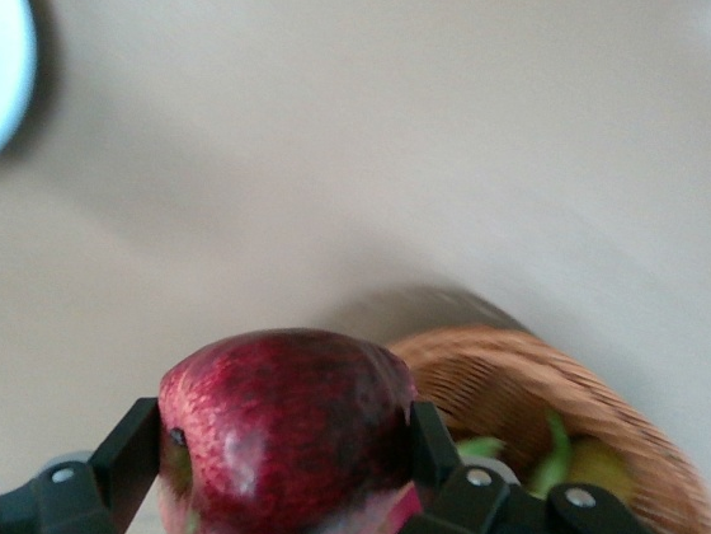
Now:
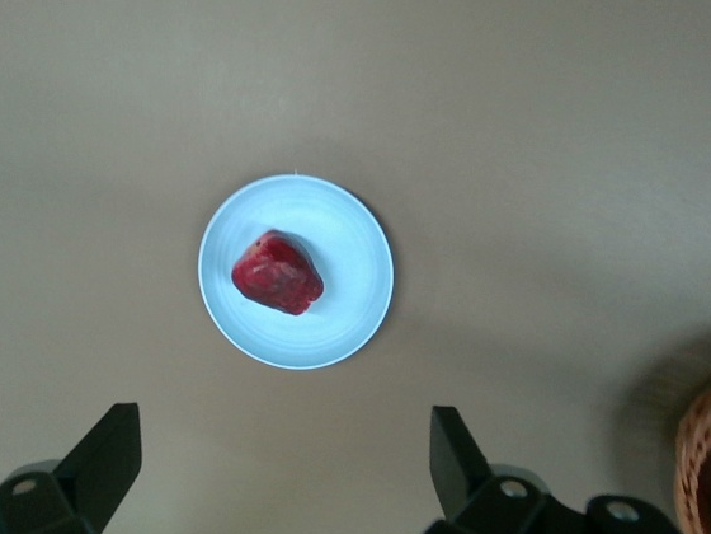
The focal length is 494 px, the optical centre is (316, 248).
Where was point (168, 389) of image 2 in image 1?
out of view
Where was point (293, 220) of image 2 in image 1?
out of view
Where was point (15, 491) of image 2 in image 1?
on the gripper
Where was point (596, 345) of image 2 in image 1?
[281, 264]
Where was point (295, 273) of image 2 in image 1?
out of view
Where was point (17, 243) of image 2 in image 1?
out of view
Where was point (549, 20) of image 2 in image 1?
out of view
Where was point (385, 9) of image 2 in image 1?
out of view
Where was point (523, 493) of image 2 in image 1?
on the gripper
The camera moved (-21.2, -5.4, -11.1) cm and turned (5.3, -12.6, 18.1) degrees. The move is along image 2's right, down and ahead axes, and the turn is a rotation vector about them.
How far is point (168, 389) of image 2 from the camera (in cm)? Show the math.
Match in image 1: out of view, so can't triangulate
Depth ~ 56.5 cm
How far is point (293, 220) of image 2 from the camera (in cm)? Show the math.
Match in image 1: out of view, so can't triangulate
Depth ~ 50.5 cm
